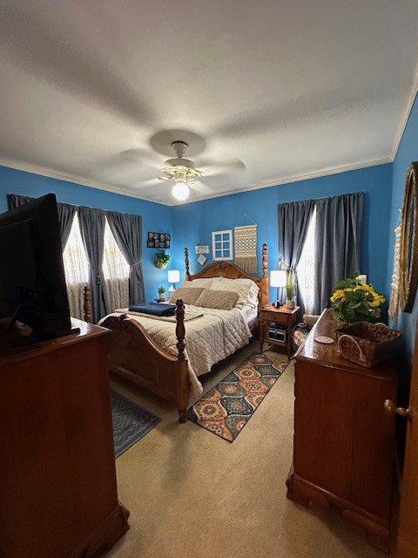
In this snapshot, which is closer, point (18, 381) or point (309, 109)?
point (18, 381)

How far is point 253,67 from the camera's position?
57.0 inches

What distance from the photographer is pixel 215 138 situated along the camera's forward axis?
2260mm

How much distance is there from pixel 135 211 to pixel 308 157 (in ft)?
9.70

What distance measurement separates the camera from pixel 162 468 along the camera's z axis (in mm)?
1606

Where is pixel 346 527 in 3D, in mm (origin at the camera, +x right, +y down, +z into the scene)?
(733, 1328, 1237)

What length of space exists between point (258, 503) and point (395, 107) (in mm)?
2964

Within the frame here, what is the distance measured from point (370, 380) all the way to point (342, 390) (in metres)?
0.14

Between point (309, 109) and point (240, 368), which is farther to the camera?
point (240, 368)

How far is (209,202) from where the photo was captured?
439cm

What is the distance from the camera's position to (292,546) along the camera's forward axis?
1.16 metres

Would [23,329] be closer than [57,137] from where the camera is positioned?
Yes

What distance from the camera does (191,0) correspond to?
1.06 meters

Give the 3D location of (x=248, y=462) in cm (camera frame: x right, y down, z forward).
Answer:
(28, 129, 163)

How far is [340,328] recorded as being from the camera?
1438 millimetres

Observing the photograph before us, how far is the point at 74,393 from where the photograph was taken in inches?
39.0

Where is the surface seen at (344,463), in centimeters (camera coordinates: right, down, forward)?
(71, 96, 121)

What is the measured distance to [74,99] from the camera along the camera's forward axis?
171cm

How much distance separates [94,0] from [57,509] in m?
2.22

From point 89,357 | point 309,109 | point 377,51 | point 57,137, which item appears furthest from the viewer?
point 57,137

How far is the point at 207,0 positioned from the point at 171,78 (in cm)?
52

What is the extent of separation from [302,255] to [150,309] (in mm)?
2320

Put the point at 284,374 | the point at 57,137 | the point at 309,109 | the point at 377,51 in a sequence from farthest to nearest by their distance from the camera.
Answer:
1. the point at 284,374
2. the point at 57,137
3. the point at 309,109
4. the point at 377,51
